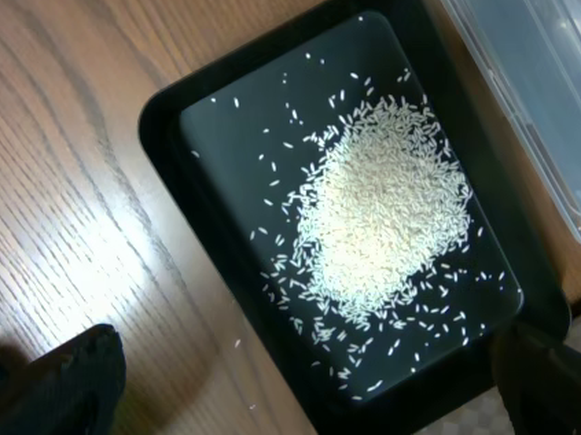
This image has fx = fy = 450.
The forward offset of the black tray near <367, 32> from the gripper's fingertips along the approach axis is 245 mm.
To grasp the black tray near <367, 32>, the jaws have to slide right.
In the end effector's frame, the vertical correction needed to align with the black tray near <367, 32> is 35 mm up.
